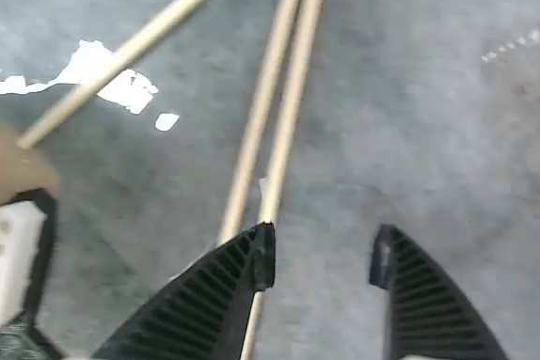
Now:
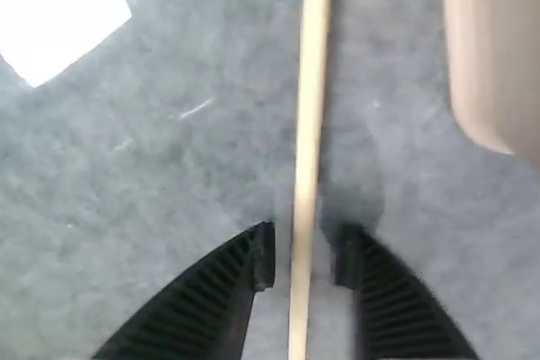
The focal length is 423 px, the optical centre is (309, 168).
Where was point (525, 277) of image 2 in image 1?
out of view
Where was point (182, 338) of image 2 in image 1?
on the gripper
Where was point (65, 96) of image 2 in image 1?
[479, 263]
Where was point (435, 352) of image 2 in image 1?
on the gripper
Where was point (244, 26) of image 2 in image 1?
out of view
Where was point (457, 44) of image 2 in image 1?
out of view
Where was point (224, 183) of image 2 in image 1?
out of view
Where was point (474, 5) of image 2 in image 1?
out of view
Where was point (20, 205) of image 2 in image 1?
hidden
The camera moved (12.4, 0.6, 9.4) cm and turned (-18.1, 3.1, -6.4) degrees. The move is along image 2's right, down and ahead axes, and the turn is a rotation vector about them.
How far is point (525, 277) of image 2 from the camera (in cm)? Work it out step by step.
In image 1: out of view, so can't triangulate
Depth by eye ≈ 13.2 cm
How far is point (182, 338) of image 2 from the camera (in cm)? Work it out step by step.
In image 1: it moves with the camera, so can't triangulate
Depth by eye ≈ 8.5 cm
